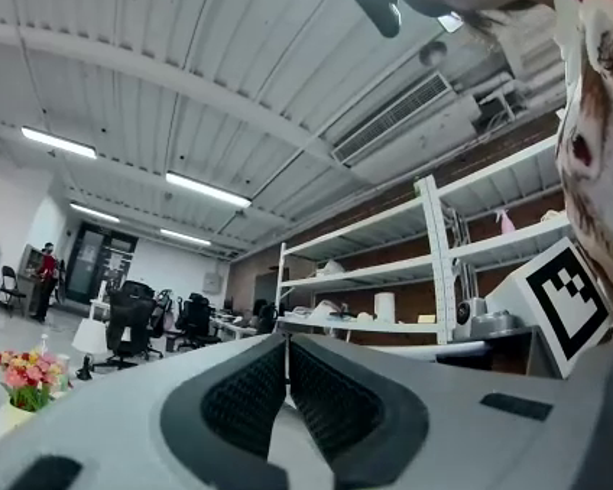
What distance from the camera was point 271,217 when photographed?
4.266m

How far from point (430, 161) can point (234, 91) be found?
2.122 meters

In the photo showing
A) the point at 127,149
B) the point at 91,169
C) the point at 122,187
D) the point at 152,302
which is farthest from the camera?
the point at 122,187

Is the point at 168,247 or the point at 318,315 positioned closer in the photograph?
the point at 318,315

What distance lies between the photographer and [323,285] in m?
2.522

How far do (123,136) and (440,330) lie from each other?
12.898ft

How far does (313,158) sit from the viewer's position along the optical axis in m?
2.713

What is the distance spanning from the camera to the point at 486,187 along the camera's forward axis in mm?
1248

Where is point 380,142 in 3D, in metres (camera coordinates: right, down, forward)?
(0.766, -1.022, 2.022)

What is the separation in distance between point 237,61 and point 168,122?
3.993 feet

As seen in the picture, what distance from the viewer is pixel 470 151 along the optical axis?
1.811 metres

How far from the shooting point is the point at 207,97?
1598 mm

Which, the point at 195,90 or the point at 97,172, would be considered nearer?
the point at 195,90

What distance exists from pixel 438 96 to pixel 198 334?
4.801 meters

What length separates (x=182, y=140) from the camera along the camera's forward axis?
2375mm

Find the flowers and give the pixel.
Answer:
(29, 373)

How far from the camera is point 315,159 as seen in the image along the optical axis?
2745 mm

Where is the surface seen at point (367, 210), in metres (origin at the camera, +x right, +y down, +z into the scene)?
(0.825, -0.457, 2.861)
